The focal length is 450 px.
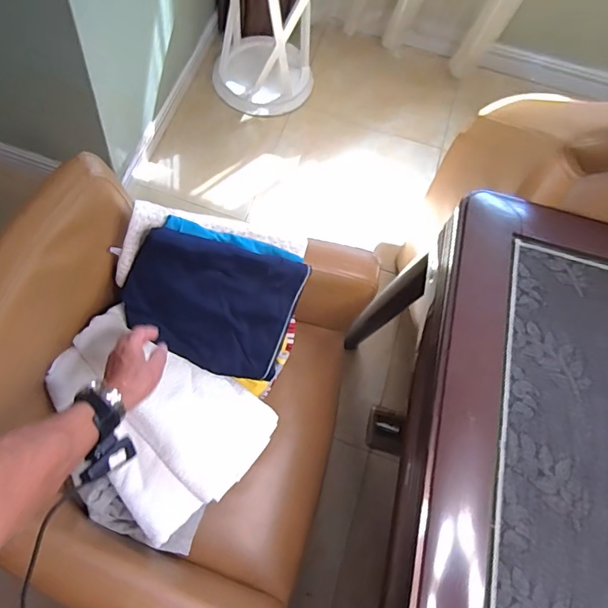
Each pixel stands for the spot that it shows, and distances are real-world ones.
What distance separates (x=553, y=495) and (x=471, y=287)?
0.981 feet

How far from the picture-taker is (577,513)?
2.176 feet

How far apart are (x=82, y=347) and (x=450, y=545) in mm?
648

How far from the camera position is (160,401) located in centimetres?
74.4

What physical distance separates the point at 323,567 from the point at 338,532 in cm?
9.7

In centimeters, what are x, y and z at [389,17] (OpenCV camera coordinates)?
(31.8, -118.0, 198.1)

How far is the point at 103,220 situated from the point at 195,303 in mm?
206

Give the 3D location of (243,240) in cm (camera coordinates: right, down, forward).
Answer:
(-11.4, -11.1, 78.6)

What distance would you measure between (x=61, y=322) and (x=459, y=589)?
27.43 inches

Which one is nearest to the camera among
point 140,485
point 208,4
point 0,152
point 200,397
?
point 140,485

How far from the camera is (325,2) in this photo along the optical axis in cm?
187.9

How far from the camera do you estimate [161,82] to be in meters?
1.534

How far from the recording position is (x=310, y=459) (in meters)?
0.946

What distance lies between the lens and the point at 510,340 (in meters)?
0.740

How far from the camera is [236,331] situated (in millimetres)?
802

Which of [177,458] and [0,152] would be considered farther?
[0,152]

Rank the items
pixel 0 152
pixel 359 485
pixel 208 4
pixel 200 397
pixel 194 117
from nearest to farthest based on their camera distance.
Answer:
pixel 200 397 < pixel 359 485 < pixel 0 152 < pixel 208 4 < pixel 194 117

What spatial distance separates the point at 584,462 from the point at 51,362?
78.5 centimetres

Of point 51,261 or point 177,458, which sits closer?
point 51,261

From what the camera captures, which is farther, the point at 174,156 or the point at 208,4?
the point at 174,156

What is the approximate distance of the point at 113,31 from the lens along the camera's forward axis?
3.776 ft

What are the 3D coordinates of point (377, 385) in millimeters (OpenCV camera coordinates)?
(204, 254, 1485)

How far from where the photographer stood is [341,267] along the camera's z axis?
863 millimetres
